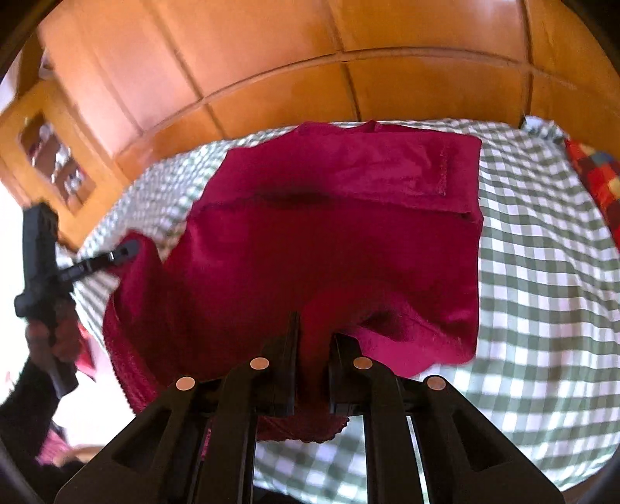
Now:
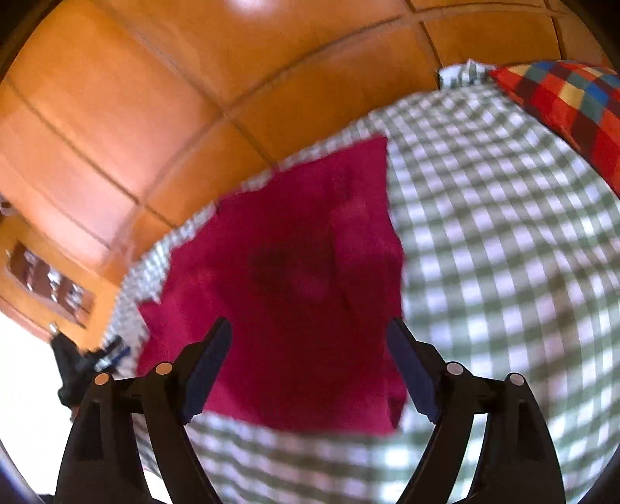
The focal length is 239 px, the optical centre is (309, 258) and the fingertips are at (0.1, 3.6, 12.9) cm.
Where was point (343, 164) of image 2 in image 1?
[448, 142]
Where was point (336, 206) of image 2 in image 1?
[437, 171]
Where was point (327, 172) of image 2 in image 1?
[433, 141]
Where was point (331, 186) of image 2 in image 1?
[436, 153]
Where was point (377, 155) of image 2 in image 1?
[472, 151]
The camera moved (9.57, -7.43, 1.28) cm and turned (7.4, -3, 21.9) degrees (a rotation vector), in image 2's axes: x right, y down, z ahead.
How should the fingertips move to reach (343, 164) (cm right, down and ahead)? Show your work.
Same point in image 1: (448, 142)
Lens distortion: too large to triangulate
Estimated depth ≈ 27.0 cm
Right of the camera ≈ 4.0 cm
Down from the camera ≈ -11.2 cm
Offset = (right, down, depth) - fingertips = (4.0, -11.2, 27.0) - (0.1, 3.6, 12.9) = (3.9, -14.8, 14.1) cm
Is that point where the fingertips would close? no
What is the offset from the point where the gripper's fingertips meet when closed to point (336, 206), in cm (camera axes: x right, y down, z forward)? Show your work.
Same point in image 1: (437, 171)
Lens distortion: too large to triangulate
Estimated depth ≈ 24.7 cm
Right of the camera = (x - centre x) * depth / focal length = (336 - 309) * 24.7 / 239 = 2.8 cm
Down from the camera = (y - centre y) * depth / focal length = (206 - 258) * 24.7 / 239 = -5.4 cm
Offset = (right, down, depth) - fingertips = (2.8, -5.4, 24.7) - (0.1, 3.6, 12.9) = (2.7, -9.0, 11.8) cm
Is that point where the fingertips would close? no
